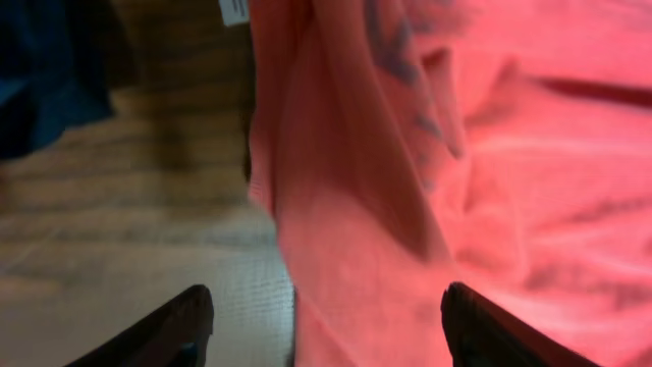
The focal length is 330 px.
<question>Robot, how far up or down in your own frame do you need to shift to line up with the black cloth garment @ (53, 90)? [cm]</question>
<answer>5.6 up</answer>
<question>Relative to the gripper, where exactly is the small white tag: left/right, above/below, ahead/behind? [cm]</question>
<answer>3.4 left, 7.3 up, 6.2 forward</answer>
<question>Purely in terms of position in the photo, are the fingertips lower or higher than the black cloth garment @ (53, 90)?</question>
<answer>lower</answer>
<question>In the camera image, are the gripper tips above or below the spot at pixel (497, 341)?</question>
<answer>above</answer>
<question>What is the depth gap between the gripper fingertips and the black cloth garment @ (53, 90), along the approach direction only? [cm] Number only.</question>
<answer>2.0</answer>
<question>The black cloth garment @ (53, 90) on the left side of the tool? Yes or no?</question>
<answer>yes</answer>
